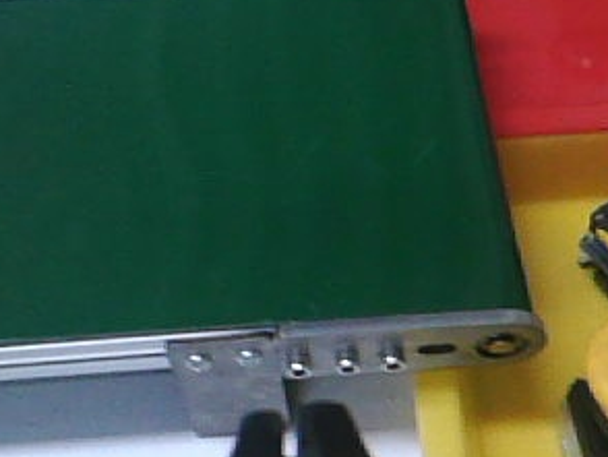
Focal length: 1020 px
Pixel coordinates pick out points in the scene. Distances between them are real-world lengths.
How far would I have to move to get from the spot at pixel (247, 455) to the spot at pixel (81, 315) in a straight line?
21.7 centimeters.

Need depth of the spot at pixel (156, 79) from the camera.
36.0 centimeters.

depth of the spot at pixel (311, 201)
32.9 centimeters.

The spot at pixel (156, 79) and the spot at pixel (346, 125): distance?
7.1 centimeters.

Say the depth of the spot at pixel (247, 455).
10.1 centimeters.

What's the depth of the spot at pixel (81, 315) in this frame?
30.9 centimeters.

